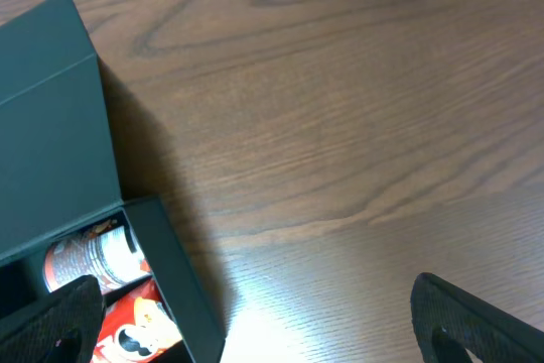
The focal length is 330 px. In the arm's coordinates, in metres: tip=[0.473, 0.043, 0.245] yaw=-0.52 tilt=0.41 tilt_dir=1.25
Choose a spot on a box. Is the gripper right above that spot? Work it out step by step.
Box: pixel (31, 187)
Spot straight below the gripper: (272, 206)
Gap right in the picture: about -0.230 m
Gap up in the picture: about 0.021 m
Picture right, in the arm's axes = (cos(yaw), sin(yaw)) = (cos(-0.52), sin(-0.52)) = (0.868, -0.497)
Picture up, in the arm's axes = (-sin(yaw), cos(yaw)) = (0.497, 0.868)
Move = gap right * picture right + gap up * picture up = -0.230 * (0.868, -0.497) + 0.021 * (0.497, 0.868) = (-0.189, 0.133) m
Target = tip + move = (0.473, 0.043) + (-0.189, 0.133) = (0.284, 0.176) m
Distance to move = sqrt((-0.189)^2 + 0.133^2) = 0.231 m
Lined up (within 0.02 m)? 0.231 >= 0.02, so no
